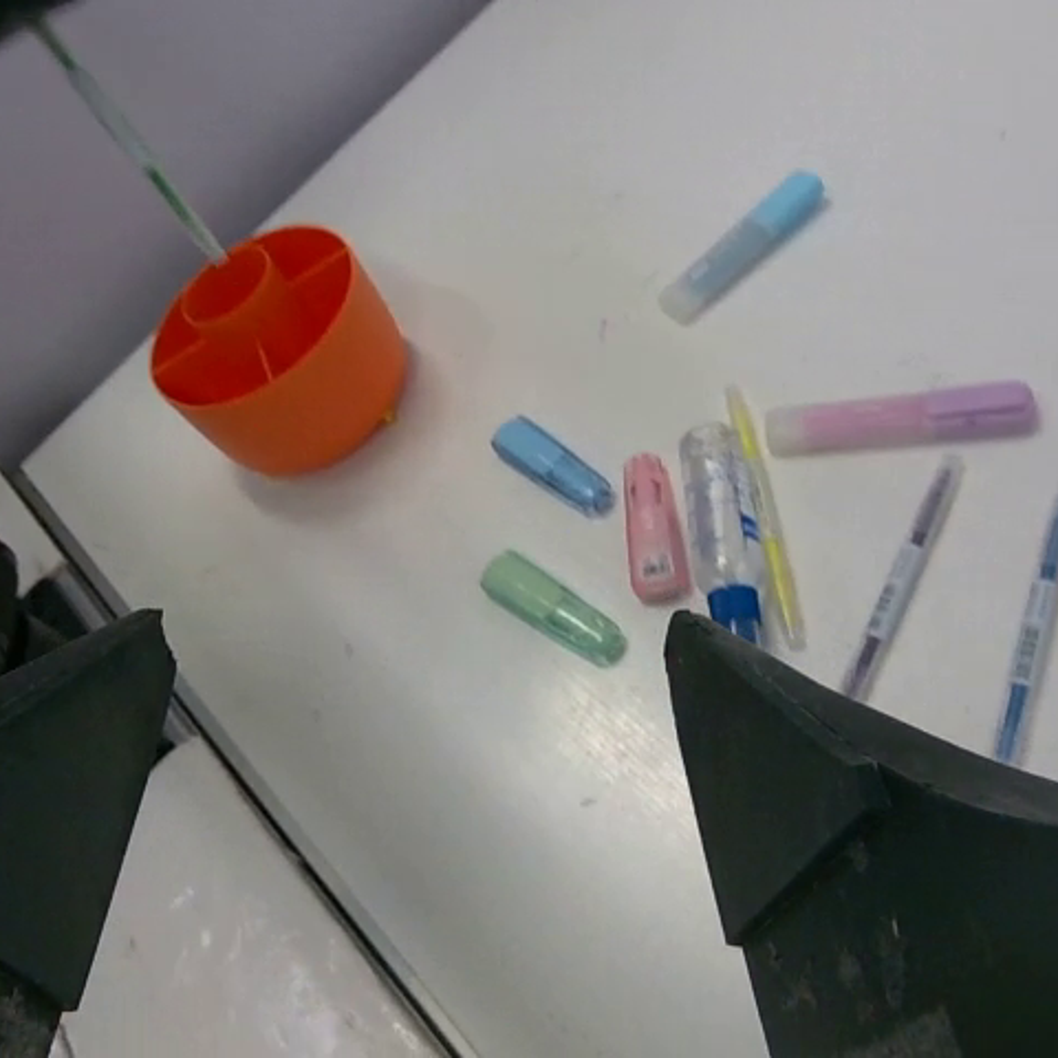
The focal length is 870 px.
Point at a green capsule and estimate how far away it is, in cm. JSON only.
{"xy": [510, 583], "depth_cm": 45.5}
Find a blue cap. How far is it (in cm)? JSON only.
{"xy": [794, 199], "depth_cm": 50.8}
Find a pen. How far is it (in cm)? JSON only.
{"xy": [907, 567], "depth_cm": 38.5}
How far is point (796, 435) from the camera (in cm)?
43.5
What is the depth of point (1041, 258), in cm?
44.0
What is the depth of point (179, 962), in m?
0.429
